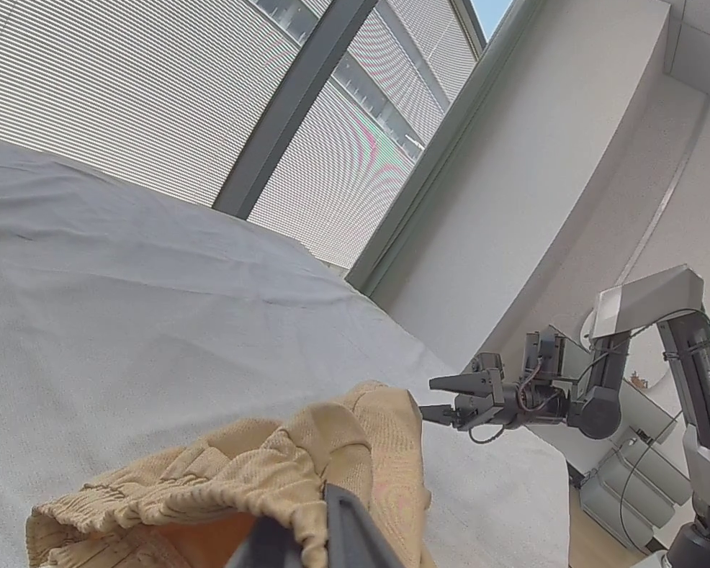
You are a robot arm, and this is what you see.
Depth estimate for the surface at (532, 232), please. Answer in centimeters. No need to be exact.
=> 199 cm
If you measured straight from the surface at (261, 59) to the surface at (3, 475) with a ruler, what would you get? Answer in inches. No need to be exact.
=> 60 in
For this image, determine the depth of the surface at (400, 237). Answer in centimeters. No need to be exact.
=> 225 cm
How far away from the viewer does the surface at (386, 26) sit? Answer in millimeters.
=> 1535 mm
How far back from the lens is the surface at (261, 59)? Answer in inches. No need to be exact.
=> 51 in
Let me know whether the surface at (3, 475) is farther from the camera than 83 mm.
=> yes
